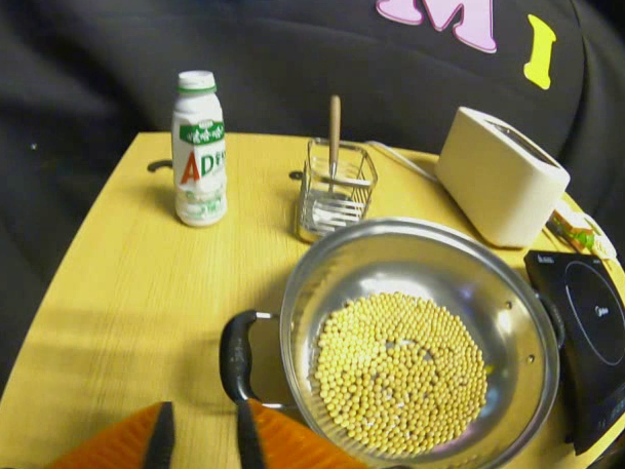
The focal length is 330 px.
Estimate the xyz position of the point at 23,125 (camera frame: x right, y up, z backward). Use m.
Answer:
(-0.527, 0.263, -0.426)

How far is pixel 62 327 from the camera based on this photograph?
0.225m

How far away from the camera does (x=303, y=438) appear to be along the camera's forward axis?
0.334 ft

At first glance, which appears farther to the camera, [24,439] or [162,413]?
[24,439]

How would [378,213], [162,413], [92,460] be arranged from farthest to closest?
[378,213]
[162,413]
[92,460]

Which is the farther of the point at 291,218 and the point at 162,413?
the point at 291,218

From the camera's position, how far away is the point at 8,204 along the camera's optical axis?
0.453m

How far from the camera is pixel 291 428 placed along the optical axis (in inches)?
4.32

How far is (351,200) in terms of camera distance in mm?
363

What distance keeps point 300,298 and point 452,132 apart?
1.562ft

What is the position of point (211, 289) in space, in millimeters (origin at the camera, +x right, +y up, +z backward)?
(-97, -61, -309)

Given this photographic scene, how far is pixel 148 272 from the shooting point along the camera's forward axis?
0.999 feet

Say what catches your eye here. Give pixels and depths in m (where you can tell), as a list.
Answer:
- black induction cooktop (595, 331)
- milk bottle (199, 149): 0.303 m
- wooden stick (335, 121): 0.398 m
- wooden table (132, 321): 0.256 m
- steel pot (368, 265): 0.345 m

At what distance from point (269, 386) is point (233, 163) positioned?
389 mm

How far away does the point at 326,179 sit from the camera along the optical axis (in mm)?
335

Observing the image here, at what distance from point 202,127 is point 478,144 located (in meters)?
0.419

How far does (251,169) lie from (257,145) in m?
0.097

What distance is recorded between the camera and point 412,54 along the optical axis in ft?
2.039
